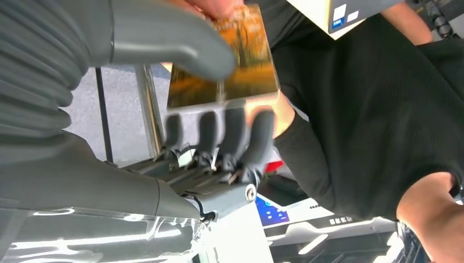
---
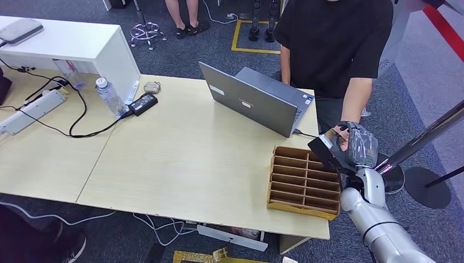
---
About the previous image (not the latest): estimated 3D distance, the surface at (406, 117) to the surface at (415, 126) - 0.9 inches
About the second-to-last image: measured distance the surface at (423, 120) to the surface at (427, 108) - 0.9 inches
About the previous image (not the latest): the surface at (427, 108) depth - 16.5 inches
